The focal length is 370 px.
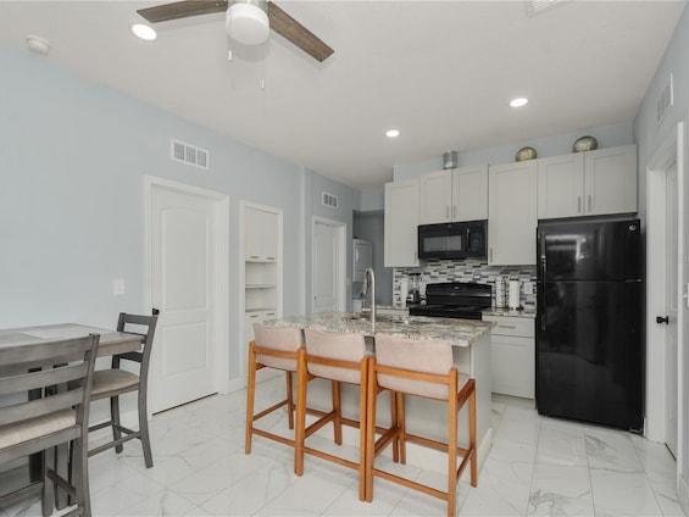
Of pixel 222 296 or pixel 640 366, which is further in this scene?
pixel 222 296

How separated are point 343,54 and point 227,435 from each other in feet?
9.38

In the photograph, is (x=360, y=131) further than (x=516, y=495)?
Yes

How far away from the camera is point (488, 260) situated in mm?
4119

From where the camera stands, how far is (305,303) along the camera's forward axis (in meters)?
4.93

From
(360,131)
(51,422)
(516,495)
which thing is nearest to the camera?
(51,422)

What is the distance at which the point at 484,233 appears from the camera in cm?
407

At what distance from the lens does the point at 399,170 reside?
4889 mm

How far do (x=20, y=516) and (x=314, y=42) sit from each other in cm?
279

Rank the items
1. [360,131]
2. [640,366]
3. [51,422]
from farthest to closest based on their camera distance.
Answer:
[360,131] > [640,366] > [51,422]

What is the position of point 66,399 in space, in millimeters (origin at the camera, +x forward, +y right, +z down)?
(1649, -1266, 641)

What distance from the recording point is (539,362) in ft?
10.7

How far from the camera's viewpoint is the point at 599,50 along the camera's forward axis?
95.0 inches

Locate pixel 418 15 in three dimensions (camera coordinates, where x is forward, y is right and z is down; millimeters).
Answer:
(2049, 405, -1333)

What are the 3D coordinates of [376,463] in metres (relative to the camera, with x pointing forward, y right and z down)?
(2.42, 0.20, 1.33)

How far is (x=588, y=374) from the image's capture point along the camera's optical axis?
3.06m

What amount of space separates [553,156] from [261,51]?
3.07 metres

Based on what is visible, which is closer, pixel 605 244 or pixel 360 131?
pixel 605 244

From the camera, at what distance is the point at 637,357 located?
292cm

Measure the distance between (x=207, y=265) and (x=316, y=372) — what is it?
6.63 feet

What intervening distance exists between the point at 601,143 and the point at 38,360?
15.3 feet

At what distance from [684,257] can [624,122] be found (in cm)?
220

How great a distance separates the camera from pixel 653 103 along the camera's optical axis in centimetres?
275
